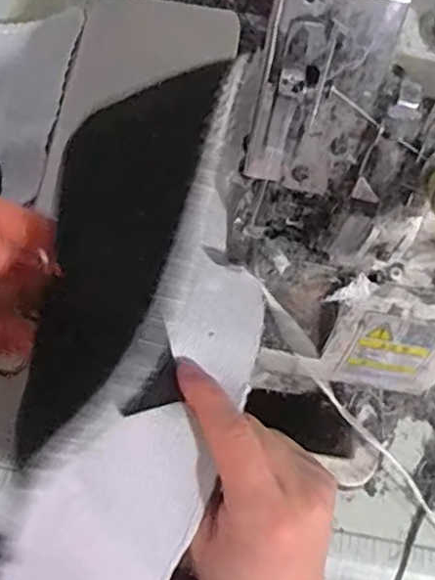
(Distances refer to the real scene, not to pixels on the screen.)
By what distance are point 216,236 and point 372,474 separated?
186 millimetres

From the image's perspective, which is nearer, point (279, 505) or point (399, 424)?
point (279, 505)

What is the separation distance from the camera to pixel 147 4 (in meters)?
0.407

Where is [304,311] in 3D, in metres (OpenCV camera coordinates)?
(0.048, 0.012, 0.359)

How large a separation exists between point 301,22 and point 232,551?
0.213 m

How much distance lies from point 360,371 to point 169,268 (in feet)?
0.678

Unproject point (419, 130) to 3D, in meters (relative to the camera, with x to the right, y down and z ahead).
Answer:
(0.079, -0.062, 0.261)

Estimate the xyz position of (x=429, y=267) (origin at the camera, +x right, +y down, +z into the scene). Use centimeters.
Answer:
(10.9, -1.1, 33.8)

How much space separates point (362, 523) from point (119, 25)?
0.338 m

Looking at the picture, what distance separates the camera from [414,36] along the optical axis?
0.874 ft

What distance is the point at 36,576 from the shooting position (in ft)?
0.744

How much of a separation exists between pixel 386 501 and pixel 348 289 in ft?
0.494

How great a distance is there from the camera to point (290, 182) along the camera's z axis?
0.290 m

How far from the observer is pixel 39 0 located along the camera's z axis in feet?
1.702

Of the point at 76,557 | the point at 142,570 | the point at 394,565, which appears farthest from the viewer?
the point at 394,565

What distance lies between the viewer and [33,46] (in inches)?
17.94

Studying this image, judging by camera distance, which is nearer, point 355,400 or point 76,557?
point 76,557

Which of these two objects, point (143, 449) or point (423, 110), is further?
point (143, 449)

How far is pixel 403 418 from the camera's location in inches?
16.49

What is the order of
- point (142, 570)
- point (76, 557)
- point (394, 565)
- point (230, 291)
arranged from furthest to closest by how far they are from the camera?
point (394, 565)
point (230, 291)
point (142, 570)
point (76, 557)

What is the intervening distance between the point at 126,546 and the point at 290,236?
16.9 cm

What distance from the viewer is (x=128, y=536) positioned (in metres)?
0.279

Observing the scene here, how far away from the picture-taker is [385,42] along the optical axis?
24.4 centimetres
